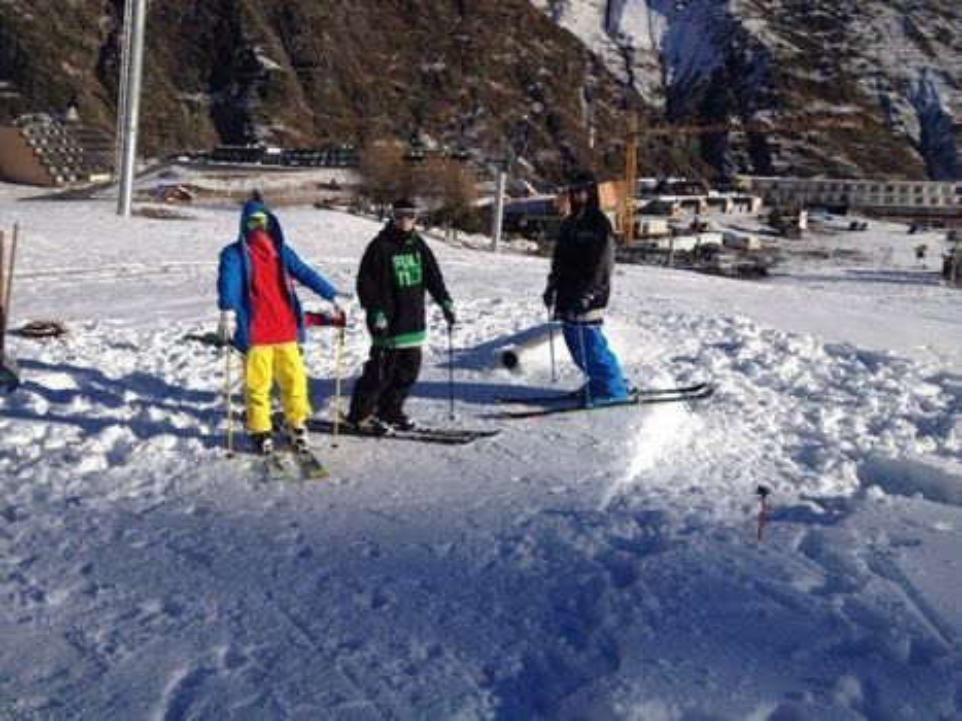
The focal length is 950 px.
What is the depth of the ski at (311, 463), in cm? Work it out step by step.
Edges: (293, 449), (327, 475)
Real size ≈ 24.4 cm
Size in pixels = √((327 − 293)² + (475 − 449)²) = 43 px
Depth = focal length × real size / size in pixels = 950 × 24.4 / 43 = 539.1 cm
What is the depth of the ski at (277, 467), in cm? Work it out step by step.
Edges: (272, 451), (281, 480)
Real size ≈ 17.1 cm
Size in pixels = √((281 − 272)² + (480 − 451)²) = 30 px
Depth = focal length × real size / size in pixels = 950 × 17.1 / 30 = 541.5 cm
